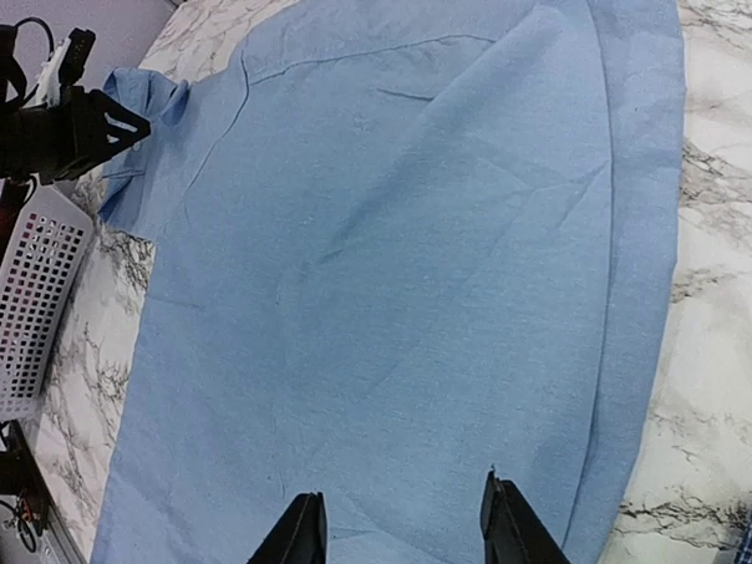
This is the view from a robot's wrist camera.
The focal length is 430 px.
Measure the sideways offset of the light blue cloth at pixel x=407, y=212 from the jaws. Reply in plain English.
Estimate: 10 mm right.
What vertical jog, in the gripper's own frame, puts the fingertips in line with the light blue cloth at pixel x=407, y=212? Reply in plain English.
Shift 31 mm up.
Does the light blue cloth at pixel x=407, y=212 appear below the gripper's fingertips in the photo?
No.
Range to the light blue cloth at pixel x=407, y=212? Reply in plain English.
About 218 mm from the camera.
